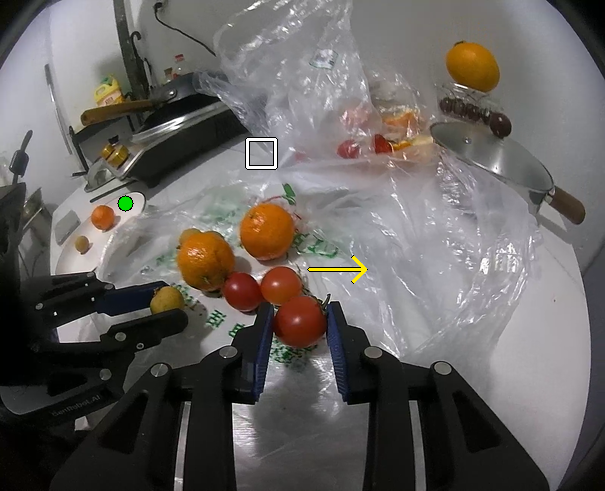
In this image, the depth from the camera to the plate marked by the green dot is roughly 283 millimetres.
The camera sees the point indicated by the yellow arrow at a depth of 161 millimetres.
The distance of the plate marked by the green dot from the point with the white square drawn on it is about 240 millimetres.
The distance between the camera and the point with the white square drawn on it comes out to 363 millimetres.
